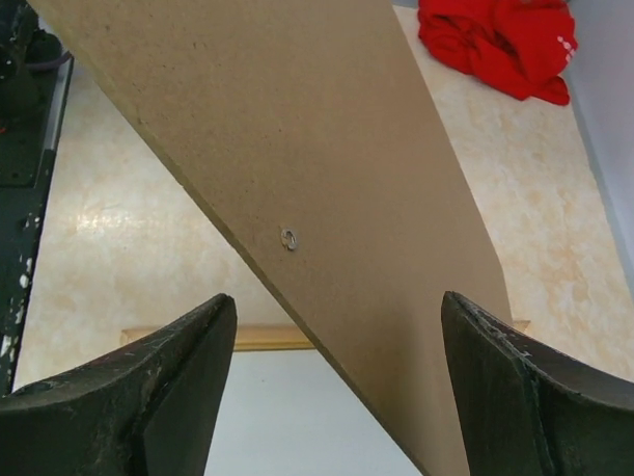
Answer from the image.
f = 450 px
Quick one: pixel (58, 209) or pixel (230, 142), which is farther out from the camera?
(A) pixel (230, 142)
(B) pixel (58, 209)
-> (B) pixel (58, 209)
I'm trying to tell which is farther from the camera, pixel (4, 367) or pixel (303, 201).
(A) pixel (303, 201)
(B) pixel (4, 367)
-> (B) pixel (4, 367)
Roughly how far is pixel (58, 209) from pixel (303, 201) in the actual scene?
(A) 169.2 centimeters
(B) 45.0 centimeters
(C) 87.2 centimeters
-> (B) 45.0 centimeters
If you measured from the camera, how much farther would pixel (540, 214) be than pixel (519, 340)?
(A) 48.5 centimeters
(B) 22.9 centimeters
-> (A) 48.5 centimeters
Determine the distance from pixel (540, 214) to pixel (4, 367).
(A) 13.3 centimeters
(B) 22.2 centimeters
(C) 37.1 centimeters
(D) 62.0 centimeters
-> (D) 62.0 centimeters
